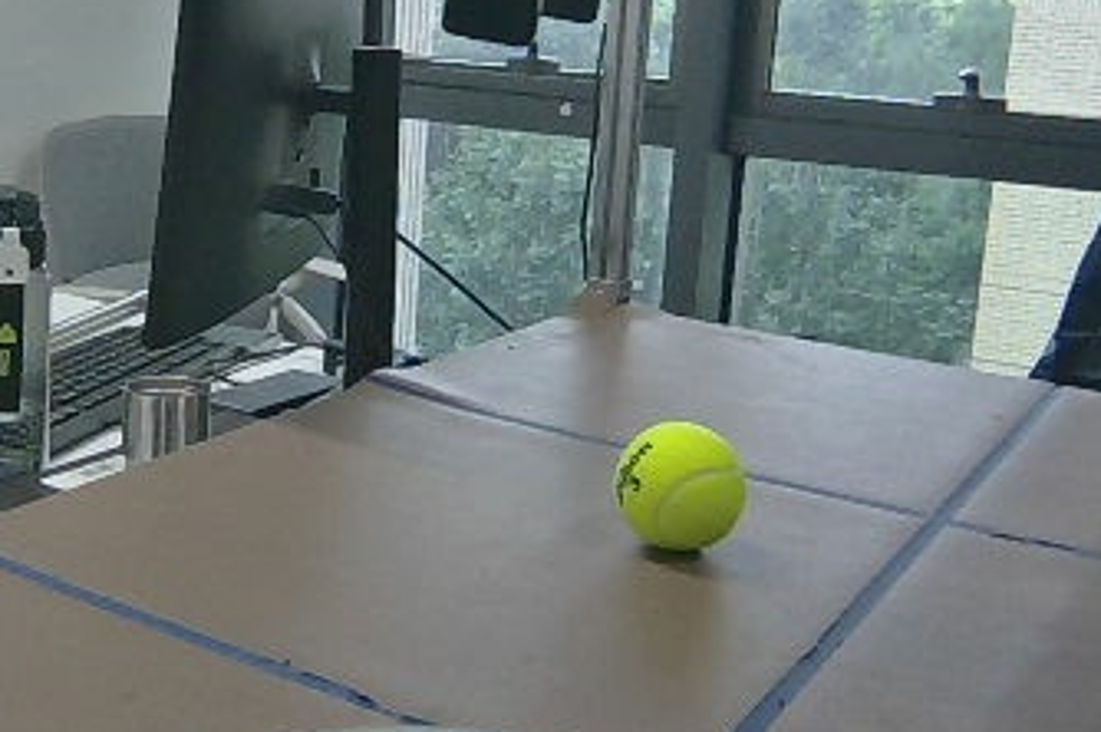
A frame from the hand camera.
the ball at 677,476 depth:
0.788 meters
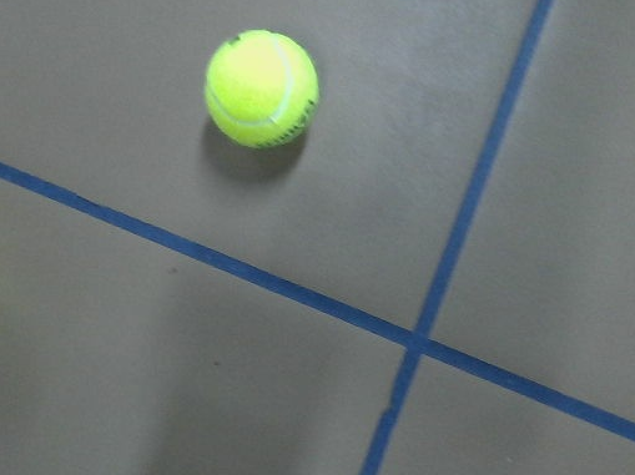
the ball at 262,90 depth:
0.316 meters
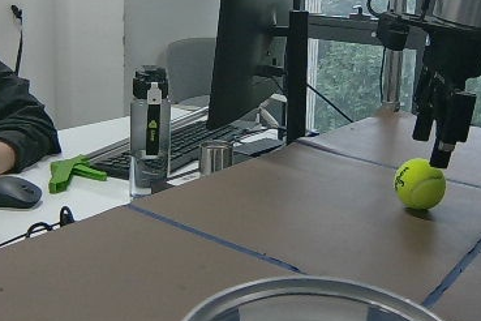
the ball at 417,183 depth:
0.785 meters
